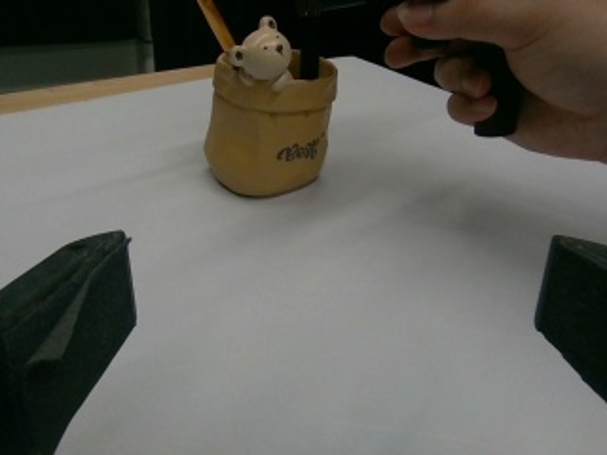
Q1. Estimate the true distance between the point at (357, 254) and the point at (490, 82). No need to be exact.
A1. 0.12 metres.

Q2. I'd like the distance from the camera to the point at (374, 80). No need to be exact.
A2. 0.53 metres.

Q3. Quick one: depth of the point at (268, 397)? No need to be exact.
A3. 0.16 metres.

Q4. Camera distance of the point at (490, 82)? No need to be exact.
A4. 0.23 metres.

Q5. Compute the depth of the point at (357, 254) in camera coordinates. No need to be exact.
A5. 0.24 metres.

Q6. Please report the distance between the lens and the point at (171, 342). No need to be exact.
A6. 0.18 metres.

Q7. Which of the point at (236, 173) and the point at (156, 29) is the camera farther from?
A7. The point at (156, 29).

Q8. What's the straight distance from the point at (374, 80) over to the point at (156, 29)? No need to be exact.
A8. 1.39 metres.

